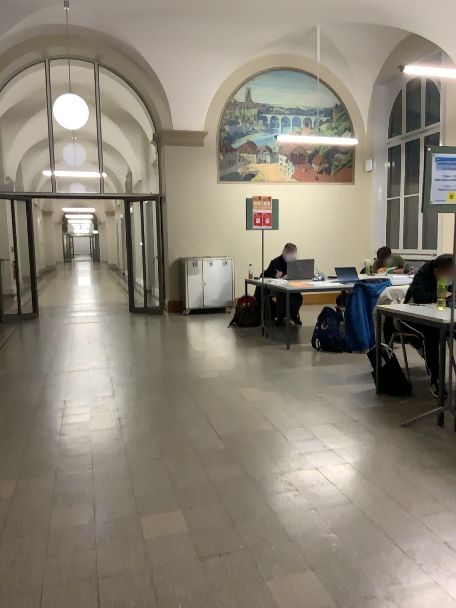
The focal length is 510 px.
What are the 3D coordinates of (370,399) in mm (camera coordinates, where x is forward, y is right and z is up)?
(3936, 1115, -790)

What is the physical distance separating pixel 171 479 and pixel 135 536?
517 millimetres

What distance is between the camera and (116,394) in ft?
13.7

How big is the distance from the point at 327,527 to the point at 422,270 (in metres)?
2.60

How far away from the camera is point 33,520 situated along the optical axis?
2.33 meters

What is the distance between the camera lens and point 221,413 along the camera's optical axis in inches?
146

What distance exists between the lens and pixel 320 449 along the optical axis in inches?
120

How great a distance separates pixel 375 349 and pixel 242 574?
103 inches

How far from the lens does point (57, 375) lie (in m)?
4.79

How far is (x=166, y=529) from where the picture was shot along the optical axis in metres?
2.23

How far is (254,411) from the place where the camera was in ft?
12.3

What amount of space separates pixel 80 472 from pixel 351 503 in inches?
57.0

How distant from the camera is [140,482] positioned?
2.66 meters

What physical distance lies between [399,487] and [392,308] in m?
1.60

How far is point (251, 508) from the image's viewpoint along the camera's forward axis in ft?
7.82

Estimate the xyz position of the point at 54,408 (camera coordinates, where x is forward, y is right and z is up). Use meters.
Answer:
(3.89, -1.32, -0.85)

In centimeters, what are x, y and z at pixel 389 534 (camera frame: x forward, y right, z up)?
(216, 69, -101)
